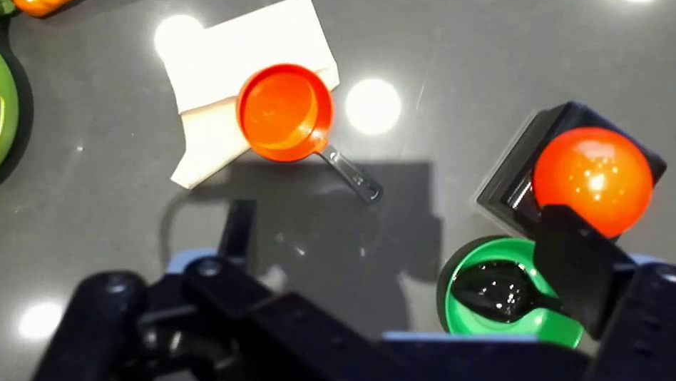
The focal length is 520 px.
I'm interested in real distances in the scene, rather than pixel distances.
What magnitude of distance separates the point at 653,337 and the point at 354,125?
45.9 cm

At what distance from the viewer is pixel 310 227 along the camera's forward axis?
533mm

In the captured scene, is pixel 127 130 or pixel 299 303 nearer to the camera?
pixel 299 303

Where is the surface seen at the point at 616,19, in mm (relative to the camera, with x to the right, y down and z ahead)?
(290, -179, 560)

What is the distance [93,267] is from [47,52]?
0.234 meters

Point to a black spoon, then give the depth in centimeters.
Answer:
[490, 291], 50.8 centimeters

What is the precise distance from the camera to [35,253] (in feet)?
1.709

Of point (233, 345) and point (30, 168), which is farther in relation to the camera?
point (30, 168)

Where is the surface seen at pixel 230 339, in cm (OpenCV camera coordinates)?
(-2.1, 2.8, 10.0)

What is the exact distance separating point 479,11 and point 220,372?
1.725 feet

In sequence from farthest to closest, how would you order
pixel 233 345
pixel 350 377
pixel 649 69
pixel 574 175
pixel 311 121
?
pixel 649 69, pixel 311 121, pixel 574 175, pixel 233 345, pixel 350 377

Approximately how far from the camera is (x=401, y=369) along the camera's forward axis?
0.079m

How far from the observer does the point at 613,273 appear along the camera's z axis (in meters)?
0.131

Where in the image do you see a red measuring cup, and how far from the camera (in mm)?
[284,113], 511 mm

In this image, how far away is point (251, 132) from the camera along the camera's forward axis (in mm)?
497

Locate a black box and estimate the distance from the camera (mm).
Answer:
(513,188), 483 mm

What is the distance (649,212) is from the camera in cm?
54.9

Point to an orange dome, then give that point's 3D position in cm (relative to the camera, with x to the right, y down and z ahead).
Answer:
(590,173), at (20.2, -1.5, 43.5)

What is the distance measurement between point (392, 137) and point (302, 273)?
0.167 metres

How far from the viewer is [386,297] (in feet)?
1.744

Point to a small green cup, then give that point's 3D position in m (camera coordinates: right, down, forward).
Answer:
(540,325), at (0.195, 0.130, 0.527)

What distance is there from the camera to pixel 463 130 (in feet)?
1.790
